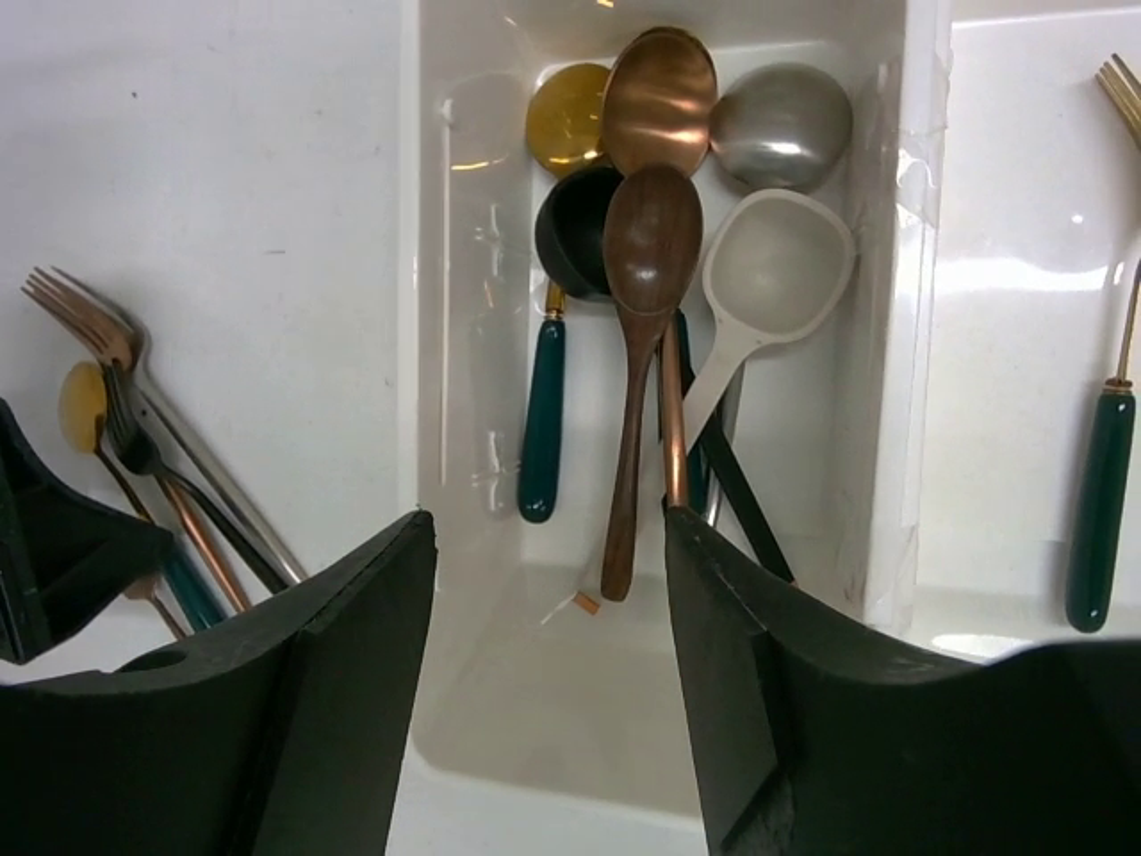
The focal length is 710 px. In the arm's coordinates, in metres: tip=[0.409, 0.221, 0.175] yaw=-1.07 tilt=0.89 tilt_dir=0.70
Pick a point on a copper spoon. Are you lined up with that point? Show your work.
Copper spoon: at (660, 98)
Going straight down, the gripper lands at: (636, 480)
Gap right in the image: about 0.012 m
Gap up in the image: about 0.136 m
Image right, in the arm's axes = (cos(yaw), sin(yaw)) = (cos(-1.07), sin(-1.07)) = (0.480, -0.877)
Image up, in the arm's axes = (-sin(yaw), cos(yaw)) = (0.877, 0.480)
Move = gap right * image right + gap up * image up = 0.012 * (0.480, -0.877) + 0.136 * (0.877, 0.480) = (0.125, 0.055) m
New position = tip + move = (0.409, 0.221) + (0.125, 0.055) = (0.534, 0.276) m
Distance to move = sqrt(0.125^2 + 0.055^2) = 0.137 m
Lined up (within 0.02 m)? 0.137 >= 0.02, so no
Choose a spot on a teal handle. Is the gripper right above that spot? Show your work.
Teal handle: at (544, 428)
Going straight down, the gripper lands at: (636, 480)
Gap right in the image: about -0.040 m
Gap up in the image: about 0.020 m
Image right, in the arm's axes = (cos(yaw), sin(yaw)) = (cos(-1.07), sin(-1.07)) = (0.480, -0.877)
Image up, in the arm's axes = (-sin(yaw), cos(yaw)) = (0.877, 0.480)
Move = gap right * image right + gap up * image up = -0.040 * (0.480, -0.877) + 0.020 * (0.877, 0.480) = (-0.002, 0.045) m
New position = tip + move = (0.409, 0.221) + (-0.002, 0.045) = (0.407, 0.266) m
Distance to move = sqrt((-0.002)^2 + 0.045^2) = 0.045 m
Lined up (within 0.02 m)? 0.045 >= 0.02, so no
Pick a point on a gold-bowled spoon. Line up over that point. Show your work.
Gold-bowled spoon: at (567, 116)
Going straight down, the gripper lands at: (636, 480)
Gap right in the image: about -0.026 m
Gap up in the image: about 0.140 m
Image right, in the arm's axes = (cos(yaw), sin(yaw)) = (cos(-1.07), sin(-1.07)) = (0.480, -0.877)
Image up, in the arm's axes = (-sin(yaw), cos(yaw)) = (0.877, 0.480)
Move = gap right * image right + gap up * image up = -0.026 * (0.480, -0.877) + 0.140 * (0.877, 0.480) = (0.110, 0.090) m
New position = tip + move = (0.409, 0.221) + (0.110, 0.090) = (0.519, 0.311) m
Distance to move = sqrt(0.110^2 + 0.090^2) = 0.142 m
Lined up already (within 0.02 m)? 0.142 >= 0.02, so no
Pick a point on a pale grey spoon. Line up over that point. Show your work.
Pale grey spoon: at (776, 268)
Going straight down, the gripper lands at: (636, 480)
Gap right in the image: about 0.050 m
Gap up in the image: about 0.073 m
Image right, in the arm's axes = (cos(yaw), sin(yaw)) = (cos(-1.07), sin(-1.07)) = (0.480, -0.877)
Image up, in the arm's axes = (-sin(yaw), cos(yaw)) = (0.877, 0.480)
Move = gap right * image right + gap up * image up = 0.050 * (0.480, -0.877) + 0.073 * (0.877, 0.480) = (0.088, -0.009) m
New position = tip + move = (0.409, 0.221) + (0.088, -0.009) = (0.497, 0.212) m
Distance to move = sqrt(0.088^2 + (-0.009)^2) = 0.088 m
Lined up already (within 0.02 m)? 0.088 >= 0.02, so no
